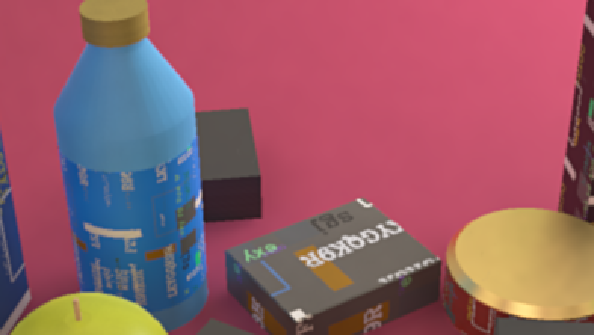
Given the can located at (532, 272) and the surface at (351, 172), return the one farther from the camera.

the surface at (351, 172)

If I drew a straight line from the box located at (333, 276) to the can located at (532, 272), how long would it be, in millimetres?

about 93 millimeters

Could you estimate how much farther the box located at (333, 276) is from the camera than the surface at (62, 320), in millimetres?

about 96 millimeters

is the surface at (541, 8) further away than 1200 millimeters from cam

no

